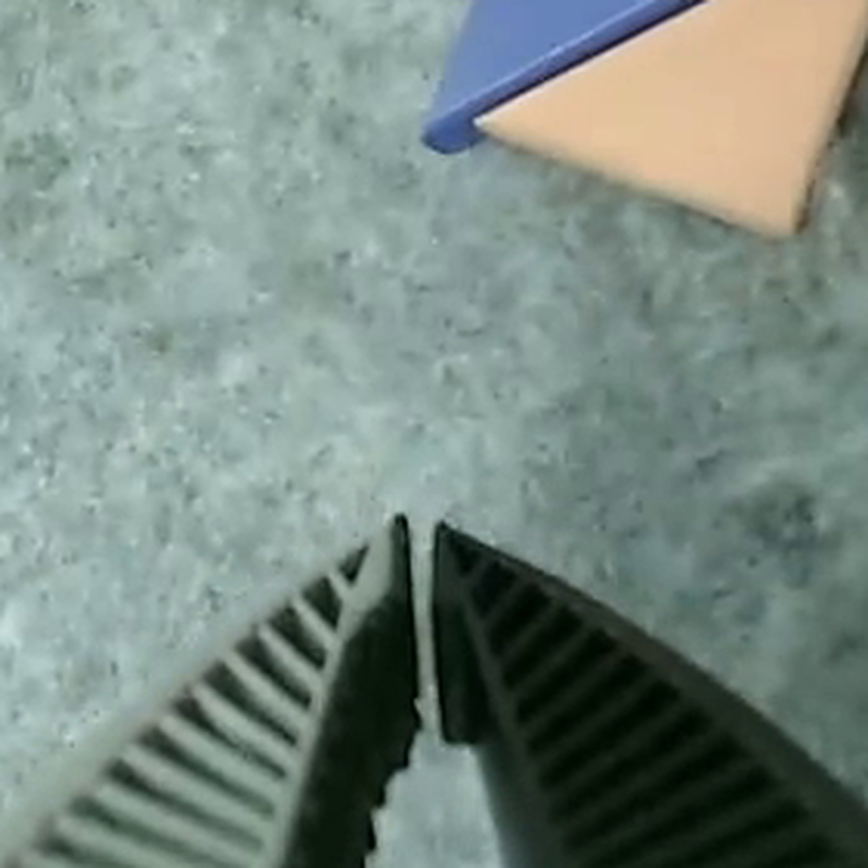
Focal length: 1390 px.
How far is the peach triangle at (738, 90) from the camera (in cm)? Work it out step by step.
Actual size ~ 2.3 cm
Edge pixels: (696, 8), (802, 217)
Apparent size = sqrt((802 - 696)**2 + (217 - 8)**2) = 234 px
Distance from the camera = focal length * actual size / apparent size = 1390 * 2.3 / 234 = 13.7 cm
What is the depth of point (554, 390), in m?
0.148
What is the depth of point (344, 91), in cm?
16.2
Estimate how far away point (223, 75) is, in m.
0.168
